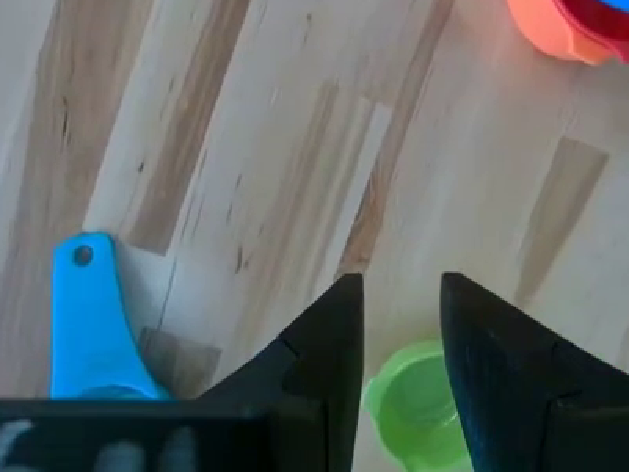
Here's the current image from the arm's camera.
Query: Could you tell me the side and height adjustment to line the gripper up with the green cup at pixel (408,394)?
Result: 1.5 centimeters right and 13.2 centimeters down.
Query: Could you tell me the side and height adjustment to line the gripper up with the light blue handle at pixel (98,367)?
Result: 13.6 centimeters left and 9.8 centimeters down.
Query: camera to the green cup at pixel (408,394) distance pls
Result: 27.4 centimeters.
